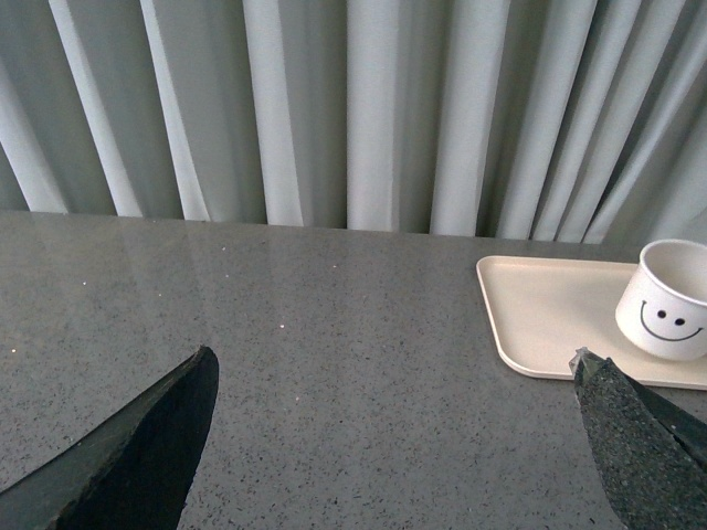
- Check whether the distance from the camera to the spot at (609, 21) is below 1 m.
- Yep.
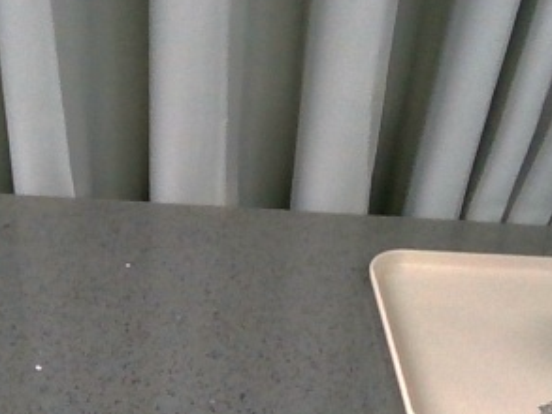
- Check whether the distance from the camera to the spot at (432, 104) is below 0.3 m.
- Nope.
